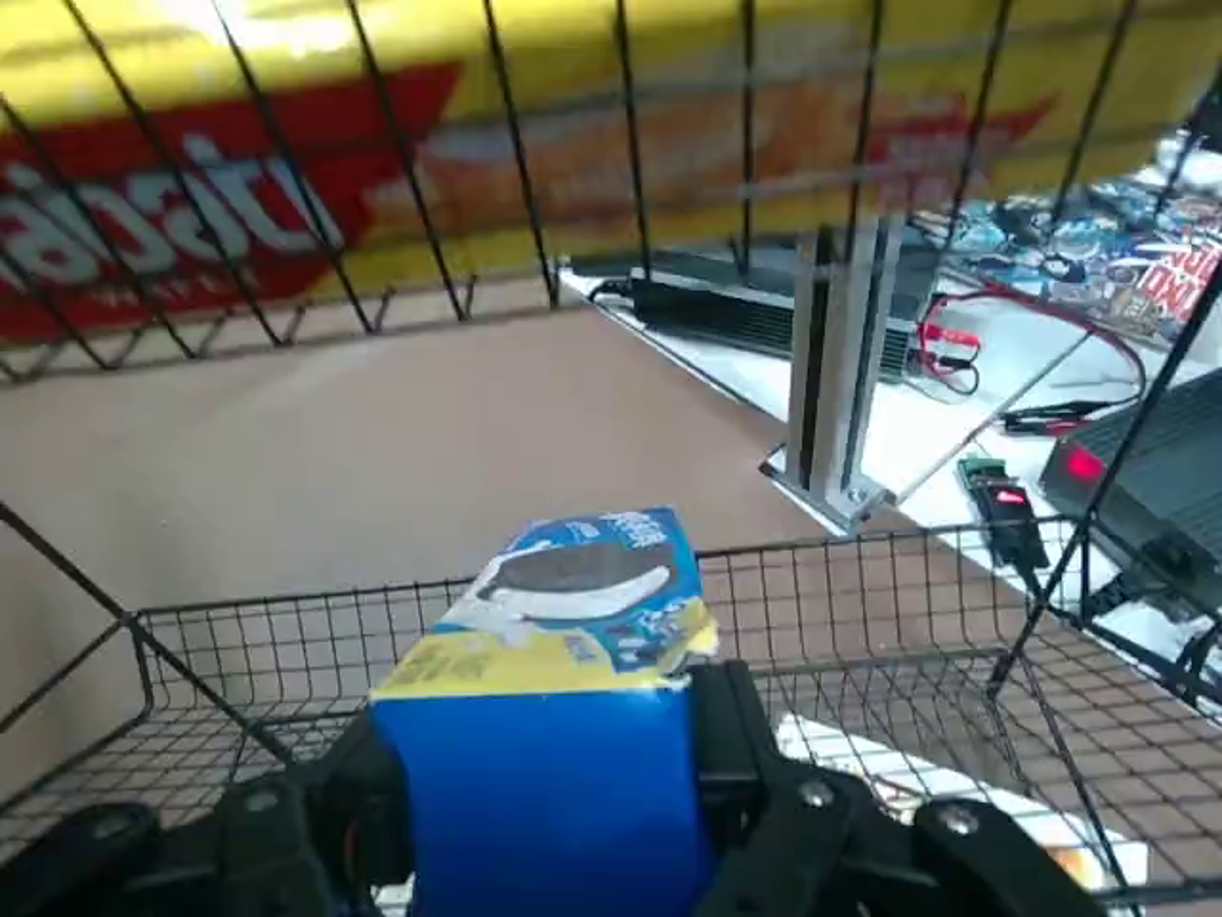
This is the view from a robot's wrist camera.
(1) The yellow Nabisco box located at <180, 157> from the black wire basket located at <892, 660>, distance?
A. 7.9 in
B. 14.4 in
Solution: B. 14.4 in
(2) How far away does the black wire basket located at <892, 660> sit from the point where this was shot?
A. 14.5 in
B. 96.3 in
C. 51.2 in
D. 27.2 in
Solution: A. 14.5 in
